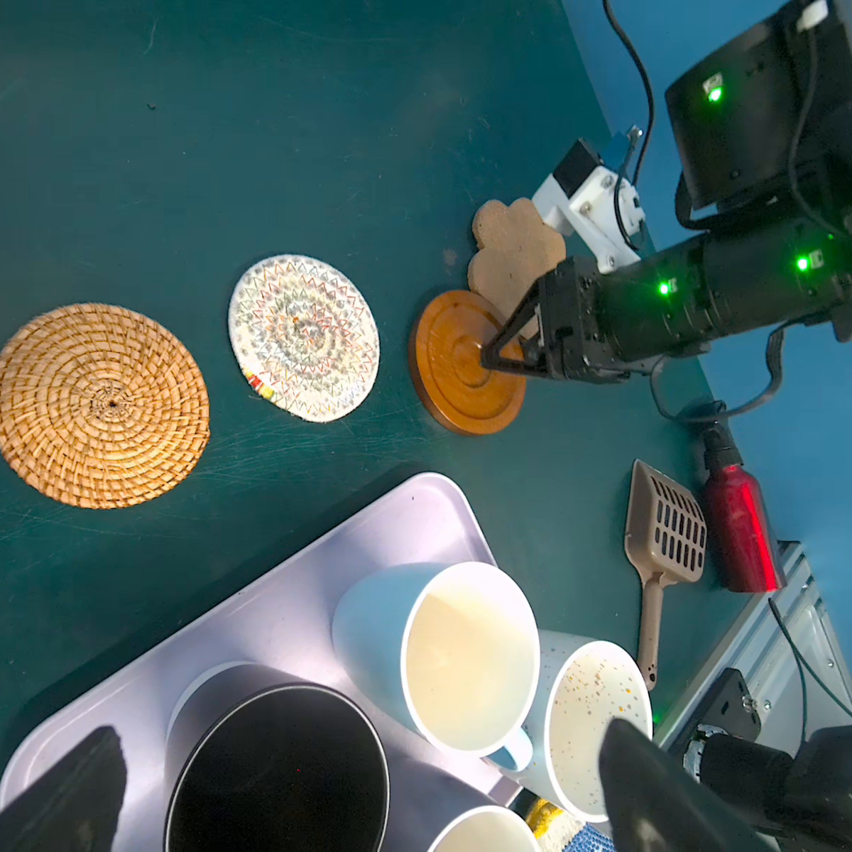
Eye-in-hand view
**Determine the axial distance between the fingertips and the rattan coaster at column 96, row 406. Measure in centimetres.**
The rattan coaster at column 96, row 406 is 18 cm ahead.

**Determine the axial distance between the fingertips and the tray at column 271, row 625. Measure in centimetres.**
The tray at column 271, row 625 is 15 cm ahead.

**am I lined up on the tray at column 271, row 625 to within 5 cm**
No

**Where is the rattan coaster at column 96, row 406 left-right relative to the gripper fingers, and how far? Measure in centimetres.**
For the rattan coaster at column 96, row 406: 14 cm to the left.

